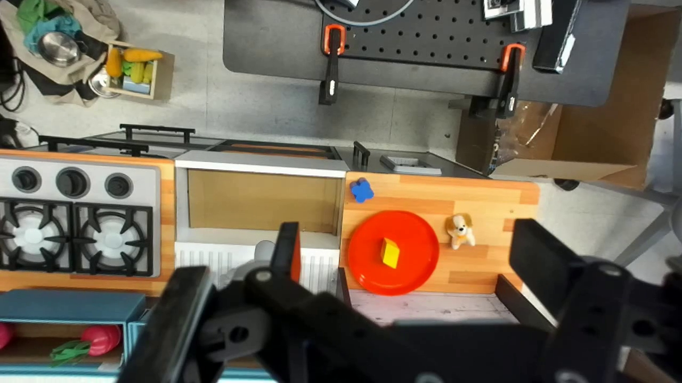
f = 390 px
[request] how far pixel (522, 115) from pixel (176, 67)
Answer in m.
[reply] 1.14 m
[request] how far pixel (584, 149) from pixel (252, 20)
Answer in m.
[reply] 1.09 m
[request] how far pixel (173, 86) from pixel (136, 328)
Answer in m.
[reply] 0.83 m
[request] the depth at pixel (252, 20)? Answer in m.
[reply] 0.61 m
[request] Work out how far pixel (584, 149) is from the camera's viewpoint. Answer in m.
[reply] 1.22 m
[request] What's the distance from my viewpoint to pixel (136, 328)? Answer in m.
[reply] 0.67 m
